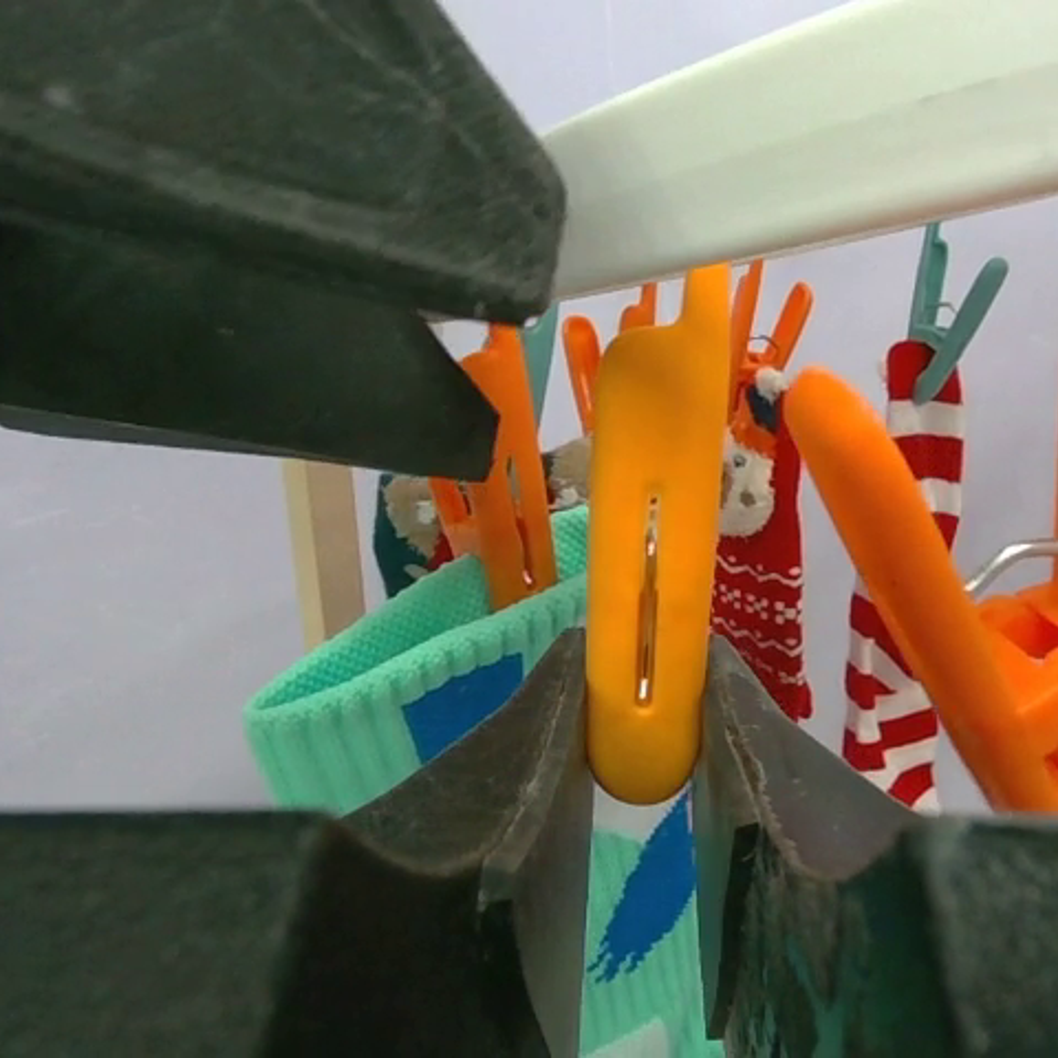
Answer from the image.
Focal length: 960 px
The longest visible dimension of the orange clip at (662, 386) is 5.8 centimeters.
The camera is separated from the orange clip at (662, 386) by 11.3 centimeters.
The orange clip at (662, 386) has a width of 1.6 centimeters.
